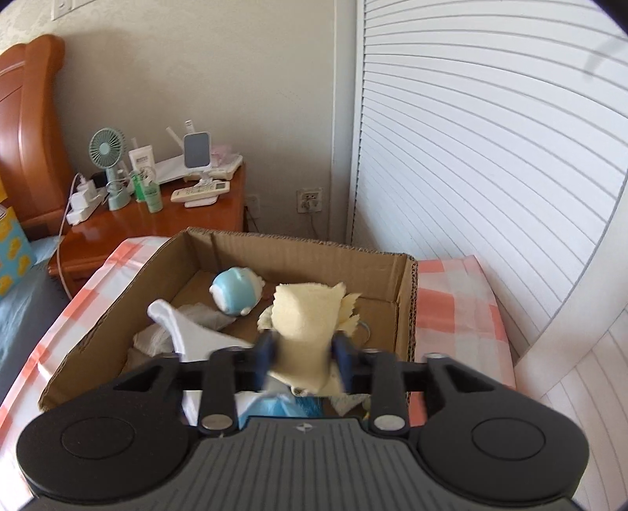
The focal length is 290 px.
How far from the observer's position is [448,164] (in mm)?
395

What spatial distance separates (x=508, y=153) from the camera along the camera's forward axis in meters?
0.263

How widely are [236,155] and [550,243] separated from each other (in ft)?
2.360

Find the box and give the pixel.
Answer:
[404,298]

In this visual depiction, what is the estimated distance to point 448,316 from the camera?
0.946ft

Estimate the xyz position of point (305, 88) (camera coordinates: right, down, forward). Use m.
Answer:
(-0.004, -0.506, 0.712)

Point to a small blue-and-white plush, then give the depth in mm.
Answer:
(235, 291), 261 mm

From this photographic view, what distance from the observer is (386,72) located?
0.521m

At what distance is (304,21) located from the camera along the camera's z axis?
0.578 meters

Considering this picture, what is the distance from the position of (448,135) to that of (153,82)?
0.752 metres

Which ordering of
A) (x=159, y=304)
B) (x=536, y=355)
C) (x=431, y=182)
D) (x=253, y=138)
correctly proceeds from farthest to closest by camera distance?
1. (x=253, y=138)
2. (x=431, y=182)
3. (x=536, y=355)
4. (x=159, y=304)

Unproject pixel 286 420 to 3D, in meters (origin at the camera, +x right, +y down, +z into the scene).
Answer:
(-0.005, 0.036, 0.063)

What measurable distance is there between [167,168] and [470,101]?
71.2cm

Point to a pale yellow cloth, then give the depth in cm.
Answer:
(306, 314), 14.0 cm

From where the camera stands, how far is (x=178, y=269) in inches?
12.12

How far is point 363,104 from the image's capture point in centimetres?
68.6

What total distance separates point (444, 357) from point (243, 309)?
204 mm

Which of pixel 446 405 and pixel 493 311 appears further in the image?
pixel 493 311

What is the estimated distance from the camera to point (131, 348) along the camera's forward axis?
23.6 centimetres

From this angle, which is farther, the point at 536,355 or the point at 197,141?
the point at 197,141
